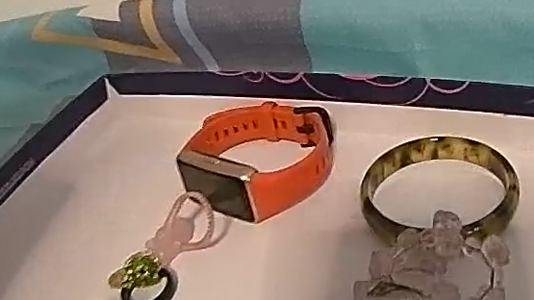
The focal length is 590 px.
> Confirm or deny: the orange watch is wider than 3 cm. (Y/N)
Y.
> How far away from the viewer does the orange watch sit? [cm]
Depth: 22.6 cm.
